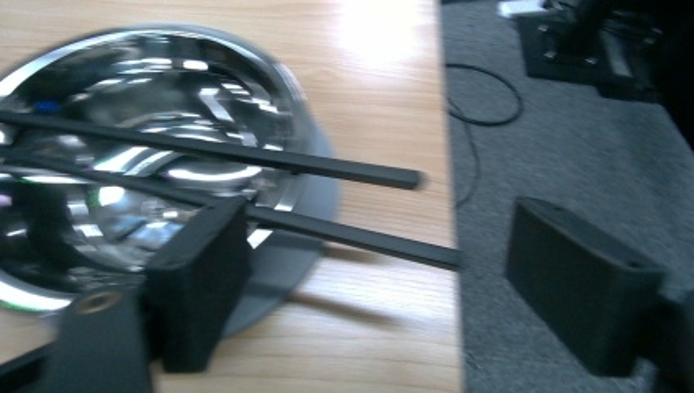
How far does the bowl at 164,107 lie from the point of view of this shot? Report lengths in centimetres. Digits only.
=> 18.5
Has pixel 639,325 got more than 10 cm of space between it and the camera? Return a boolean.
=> False
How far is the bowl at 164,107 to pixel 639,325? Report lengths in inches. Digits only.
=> 8.0
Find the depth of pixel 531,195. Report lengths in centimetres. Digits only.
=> 94.8
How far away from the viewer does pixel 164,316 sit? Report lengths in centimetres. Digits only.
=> 6.4
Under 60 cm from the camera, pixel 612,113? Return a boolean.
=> False
